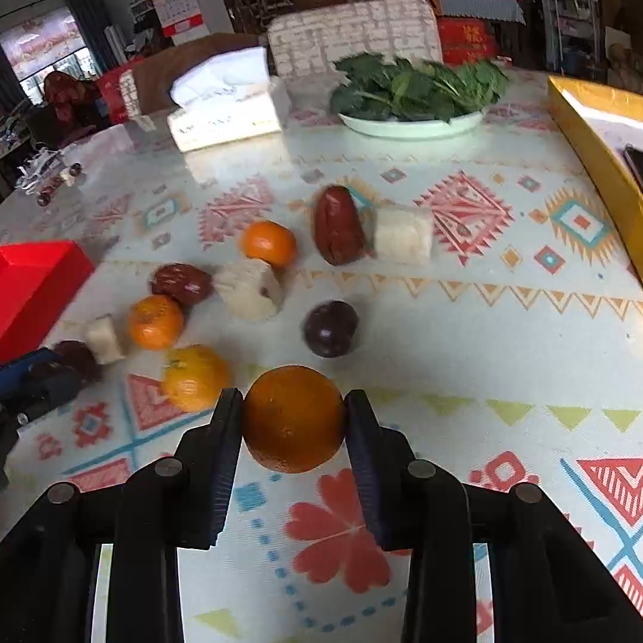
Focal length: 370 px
the orange width (real): 3.1cm.
nearer to lens (the orange / the worktop): The orange.
